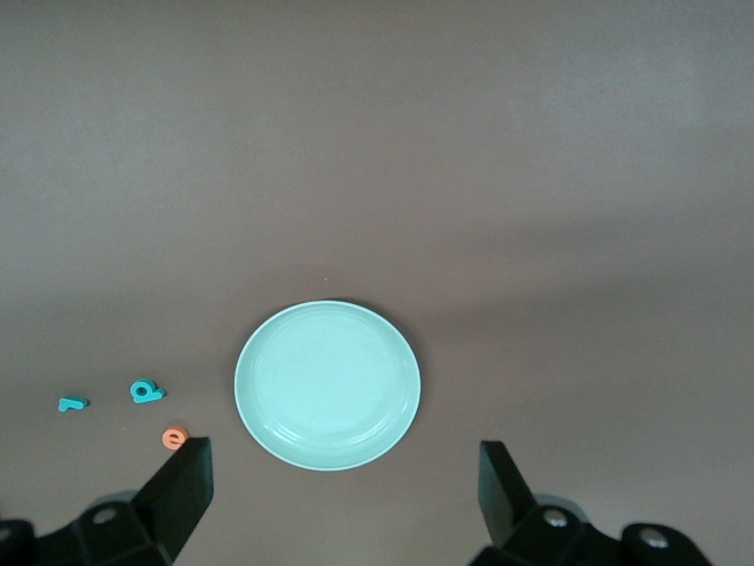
How far do I shift left or right to line up with the green plate at column 328, row 386? Report lengths in cm. No need to be exact. Return JSON. Positive means right.
Answer:
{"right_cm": -4}
Would a 40 centimeters advance of the TCP along its approach vector fall short of the green plate at column 328, row 386? Return JSON.
Answer:
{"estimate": false}
